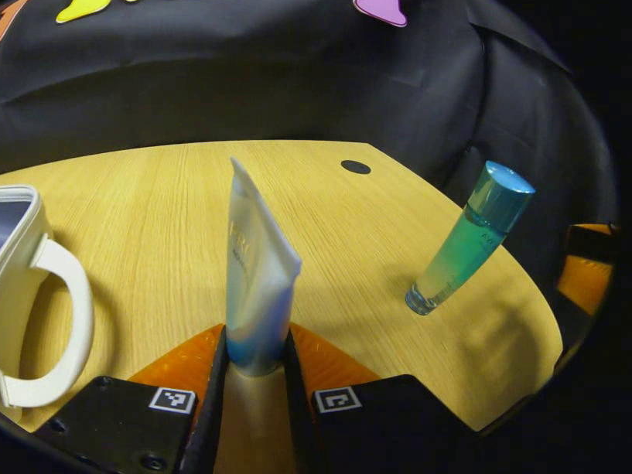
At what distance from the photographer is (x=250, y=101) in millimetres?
360

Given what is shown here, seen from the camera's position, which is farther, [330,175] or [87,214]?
[330,175]

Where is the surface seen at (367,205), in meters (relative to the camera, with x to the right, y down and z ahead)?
(0.071, -0.047, 0.324)

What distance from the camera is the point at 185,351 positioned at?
0.096m

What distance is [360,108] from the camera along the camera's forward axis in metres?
0.459

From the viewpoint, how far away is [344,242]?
0.257 metres

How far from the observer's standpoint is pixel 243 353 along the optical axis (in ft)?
0.364

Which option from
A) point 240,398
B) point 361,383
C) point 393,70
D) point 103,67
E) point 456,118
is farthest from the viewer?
point 456,118

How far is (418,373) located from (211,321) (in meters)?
0.170

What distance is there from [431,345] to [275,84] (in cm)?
47.7

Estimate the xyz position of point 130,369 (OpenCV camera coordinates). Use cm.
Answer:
(-11.5, 10.6, 10.5)

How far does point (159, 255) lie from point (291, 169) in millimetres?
242

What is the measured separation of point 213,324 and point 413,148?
26.17 inches

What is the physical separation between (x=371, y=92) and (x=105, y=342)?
2.003ft

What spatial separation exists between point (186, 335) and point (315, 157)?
370mm

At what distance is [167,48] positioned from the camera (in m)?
0.217

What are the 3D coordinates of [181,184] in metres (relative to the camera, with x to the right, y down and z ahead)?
(-0.171, -0.077, 0.273)

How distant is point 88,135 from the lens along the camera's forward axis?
0.817ft

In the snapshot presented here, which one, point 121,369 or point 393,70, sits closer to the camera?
point 121,369

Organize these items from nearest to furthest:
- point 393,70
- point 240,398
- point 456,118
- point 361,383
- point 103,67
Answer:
point 361,383 → point 240,398 → point 103,67 → point 393,70 → point 456,118

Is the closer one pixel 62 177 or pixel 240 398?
pixel 240 398

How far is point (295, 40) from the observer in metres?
0.299

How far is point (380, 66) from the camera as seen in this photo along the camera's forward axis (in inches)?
15.34
